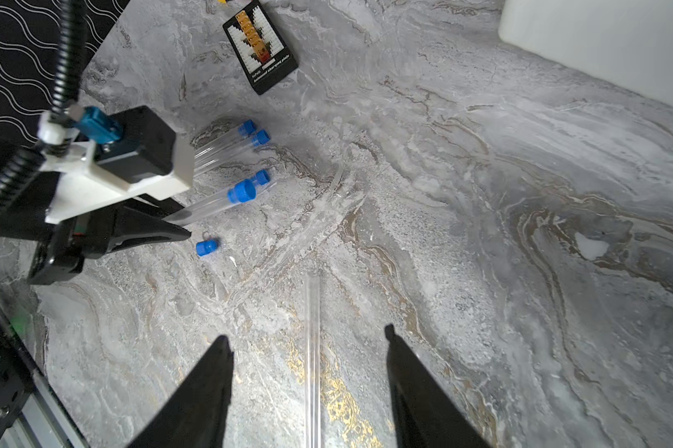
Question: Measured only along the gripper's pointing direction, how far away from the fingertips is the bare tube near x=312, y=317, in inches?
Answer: 5.1

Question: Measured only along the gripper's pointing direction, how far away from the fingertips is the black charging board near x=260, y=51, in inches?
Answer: 14.1

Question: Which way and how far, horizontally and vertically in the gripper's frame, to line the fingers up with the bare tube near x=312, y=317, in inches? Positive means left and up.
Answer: (0.1, -5.2)

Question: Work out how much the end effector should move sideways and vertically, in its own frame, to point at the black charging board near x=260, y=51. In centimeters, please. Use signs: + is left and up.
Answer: (7.5, 8.5)

